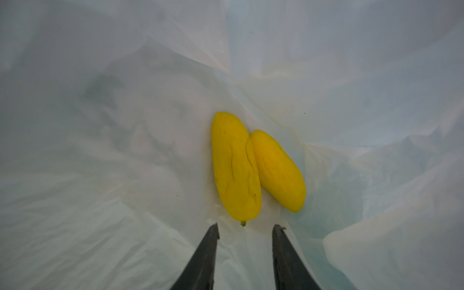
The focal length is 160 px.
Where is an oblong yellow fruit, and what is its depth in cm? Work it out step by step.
Location: (281, 177)
Edge pixels: (252, 141), (302, 205)
Size in pixels = √((302 - 252)² + (205 - 141)²) = 81 px
True size ≈ 11.0 cm
Distance = focal length × true size / size in pixels = 160 × 11.0 / 81 = 21.7 cm
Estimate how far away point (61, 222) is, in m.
0.118
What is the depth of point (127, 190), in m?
0.146
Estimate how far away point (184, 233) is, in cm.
16.3
